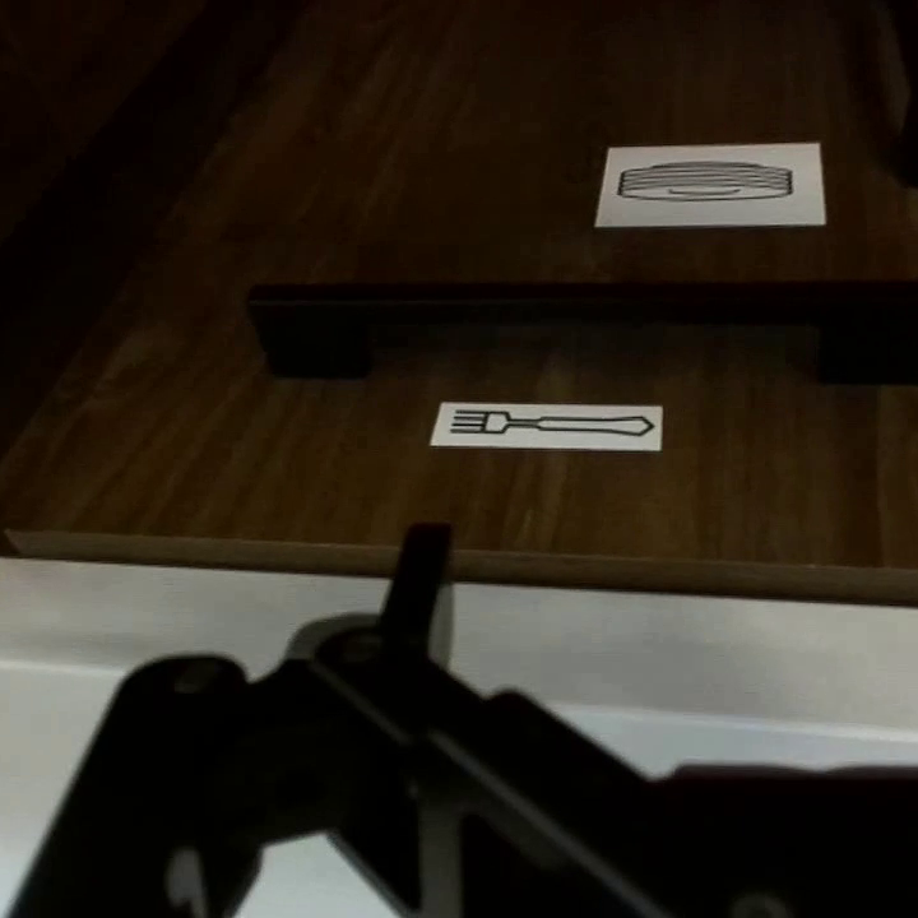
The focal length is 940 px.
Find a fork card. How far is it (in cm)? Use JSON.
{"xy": [546, 427], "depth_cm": 29.5}
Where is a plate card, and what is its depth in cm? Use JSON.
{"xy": [713, 189], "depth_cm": 38.9}
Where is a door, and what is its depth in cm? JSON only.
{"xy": [468, 154], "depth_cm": 43.2}
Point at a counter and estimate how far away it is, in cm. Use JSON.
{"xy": [672, 649], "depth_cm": 24.5}
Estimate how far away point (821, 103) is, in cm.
42.8
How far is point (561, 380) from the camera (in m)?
0.309
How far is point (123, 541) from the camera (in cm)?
28.4
